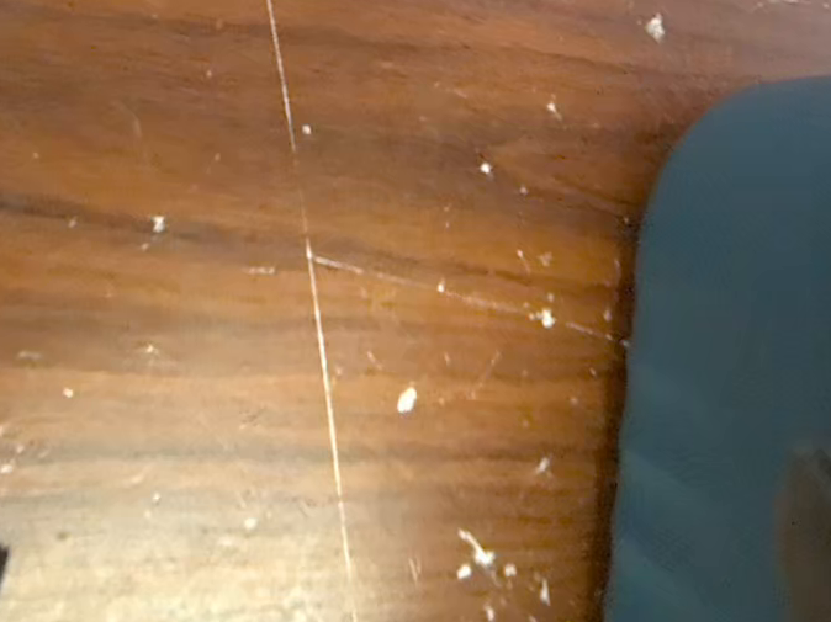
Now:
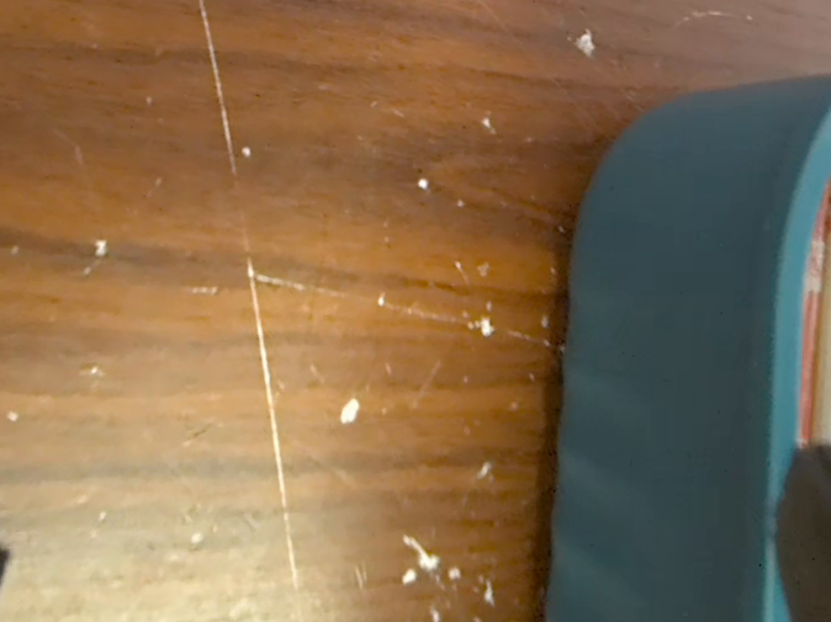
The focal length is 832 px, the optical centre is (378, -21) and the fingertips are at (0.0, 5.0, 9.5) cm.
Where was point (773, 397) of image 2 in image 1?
out of view
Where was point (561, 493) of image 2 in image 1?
[622, 492]
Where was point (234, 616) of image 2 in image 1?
[287, 604]
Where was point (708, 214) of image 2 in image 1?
[790, 209]
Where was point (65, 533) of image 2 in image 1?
[119, 513]
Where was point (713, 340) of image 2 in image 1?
[798, 343]
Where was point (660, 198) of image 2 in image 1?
[735, 191]
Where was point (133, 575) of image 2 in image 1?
[187, 559]
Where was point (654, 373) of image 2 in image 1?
[729, 374]
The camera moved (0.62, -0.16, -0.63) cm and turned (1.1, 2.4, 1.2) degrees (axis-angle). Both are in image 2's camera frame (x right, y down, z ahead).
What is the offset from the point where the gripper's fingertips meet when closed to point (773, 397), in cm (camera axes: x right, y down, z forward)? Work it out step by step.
Match in image 1: out of view, so can't triangulate
Estimated depth ≈ 12.5 cm
Right of the camera ≈ 5.9 cm
Down from the camera ≈ 5.8 cm
Offset = (right, down, depth) - fingertips = (5.9, 5.8, 12.5) - (0.0, 5.0, 9.5) = (5.9, 0.8, 3.0) cm
Is that point where the fingertips would close? no
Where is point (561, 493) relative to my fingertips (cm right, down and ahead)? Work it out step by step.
Match in image 1: (622, 492)
Lens distortion: small
Corrected for the turn = (622, 492) rotated by (-1.1, -2.4, -1.2) degrees = (598, 503)
Shift in x = 598 - 561 = 37 px
Pixels from centre = 598 - 378 = 220 px
Depth = (focal length * move right - pixels from centre * move ahead) / shift = (832 * 0.62 - 220 * (-0.63)) / 37 = (515.84 - (-138.6)) / 37 = 654.44 / 37 = 17.7 cm
Right of the camera ≈ 3.9 cm
Down from the camera ≈ 10.2 cm
Offset = (right, down, depth) - fingertips = (3.9, 10.2, 17.7) - (0.0, 5.0, 9.5) = (3.9, 5.2, 8.2) cm
Is that point where the fingertips would close? no
